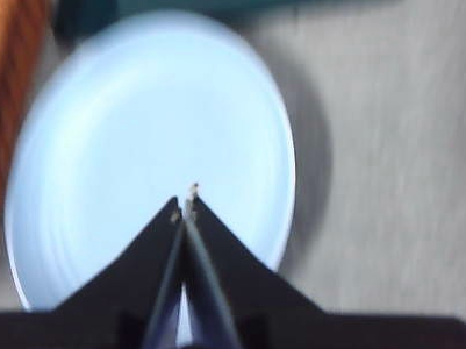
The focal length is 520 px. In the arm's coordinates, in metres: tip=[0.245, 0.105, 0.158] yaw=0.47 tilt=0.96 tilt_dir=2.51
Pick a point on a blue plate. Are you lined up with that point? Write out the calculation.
Blue plate: pixel (153, 145)
Going straight down, the gripper lands at: (362, 298)
Error right in the picture ≈ -0.113 m
Error up in the picture ≈ 0.095 m
Picture right, in the arm's axes = (cos(yaw), sin(yaw)) = (cos(0.47), sin(0.47)) = (0.892, 0.453)
Picture up, in the arm's axes = (-sin(yaw), cos(yaw)) = (-0.453, 0.892)
Move = error right × picture right + error up × picture up = -0.113 × (0.892, 0.453) + 0.095 × (-0.453, 0.892) = (-0.144, 0.034) m
Target = tip + move = (0.245, 0.105) + (-0.144, 0.034) = (0.101, 0.139) m
Distance to move = √((-0.144)² + 0.034²) = 0.148 m
Lined up (within 0.02 m)? 0.148 ≥ 0.02, so no
